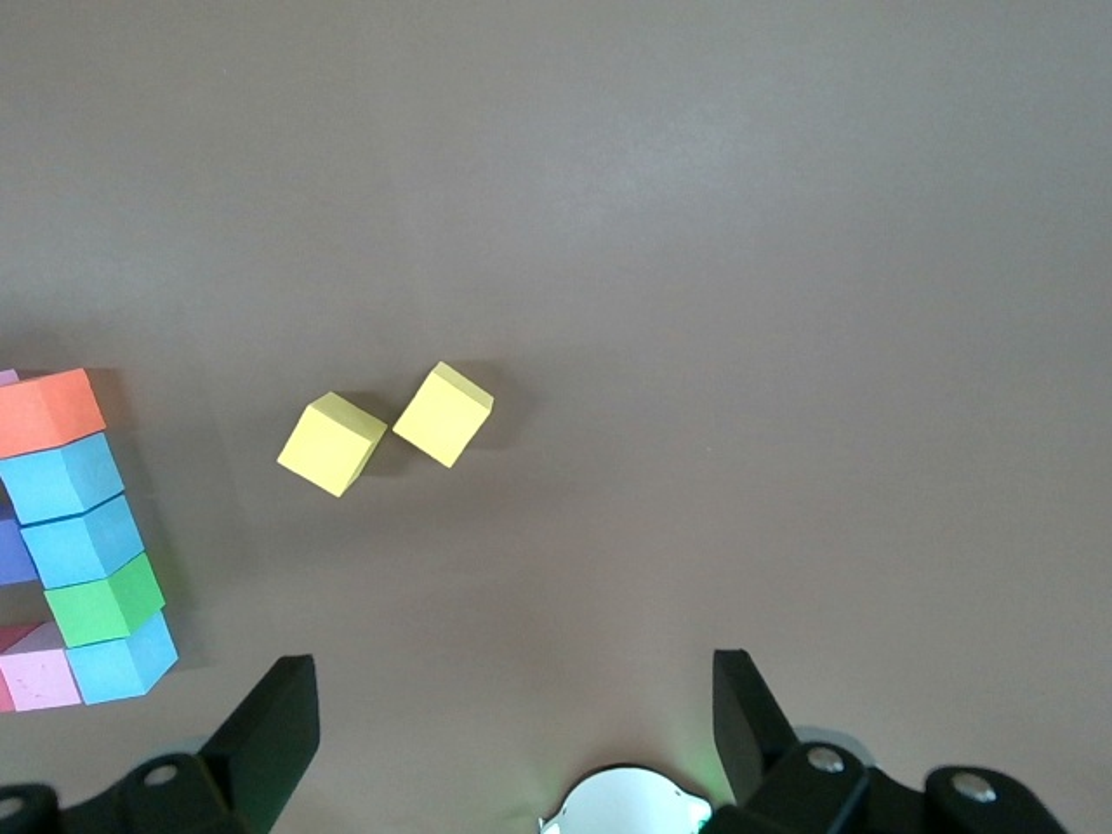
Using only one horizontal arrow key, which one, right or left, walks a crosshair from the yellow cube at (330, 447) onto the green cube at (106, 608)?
Left

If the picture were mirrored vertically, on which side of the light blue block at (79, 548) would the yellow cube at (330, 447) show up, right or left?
Right

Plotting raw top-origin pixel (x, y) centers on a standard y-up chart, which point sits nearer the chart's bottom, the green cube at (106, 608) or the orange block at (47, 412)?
The orange block

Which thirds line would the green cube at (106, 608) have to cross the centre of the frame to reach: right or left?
Right

